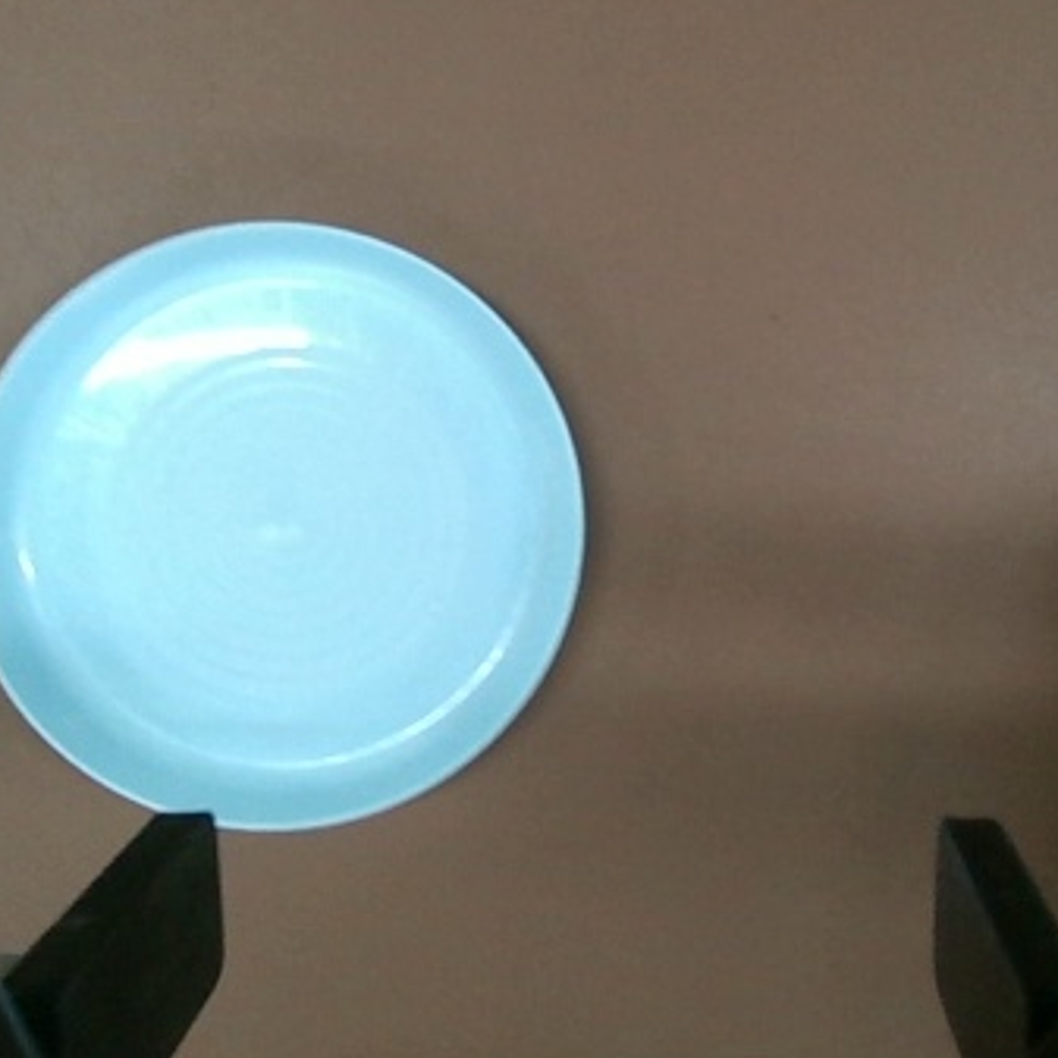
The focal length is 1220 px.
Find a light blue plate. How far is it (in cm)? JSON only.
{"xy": [271, 475], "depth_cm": 38.3}
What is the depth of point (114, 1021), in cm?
12.3
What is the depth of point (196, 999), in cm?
14.5
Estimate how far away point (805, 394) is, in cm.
41.2
